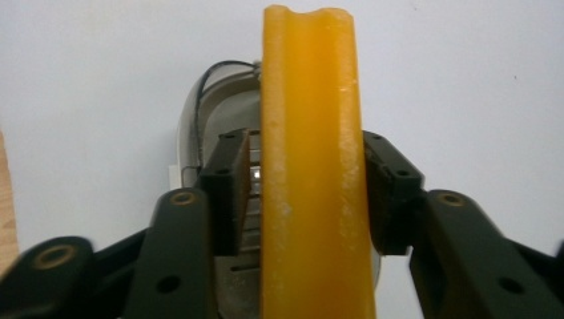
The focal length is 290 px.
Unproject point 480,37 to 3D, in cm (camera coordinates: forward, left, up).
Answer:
(24.1, -16.8, 10.3)

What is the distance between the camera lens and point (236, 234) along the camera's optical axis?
0.09 m

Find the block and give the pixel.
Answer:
[313,165]

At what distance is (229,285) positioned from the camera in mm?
135

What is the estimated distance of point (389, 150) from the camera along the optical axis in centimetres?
9.2

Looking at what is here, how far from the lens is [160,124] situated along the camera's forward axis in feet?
0.56

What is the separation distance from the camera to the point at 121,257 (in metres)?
0.07

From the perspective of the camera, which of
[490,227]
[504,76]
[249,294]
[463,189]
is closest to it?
[490,227]

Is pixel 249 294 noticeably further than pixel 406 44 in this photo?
No

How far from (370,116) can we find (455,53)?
0.328 feet

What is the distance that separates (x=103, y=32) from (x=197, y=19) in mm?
58

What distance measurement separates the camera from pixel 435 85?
0.22 m

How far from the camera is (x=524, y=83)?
0.24 meters

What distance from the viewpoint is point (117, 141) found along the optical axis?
16.4 centimetres

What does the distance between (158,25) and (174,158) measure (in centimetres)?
8.8

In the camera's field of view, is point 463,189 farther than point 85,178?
Yes

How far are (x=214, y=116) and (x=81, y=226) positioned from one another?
0.302ft

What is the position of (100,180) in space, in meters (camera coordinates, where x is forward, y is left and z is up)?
(0.158, 0.100, -0.011)
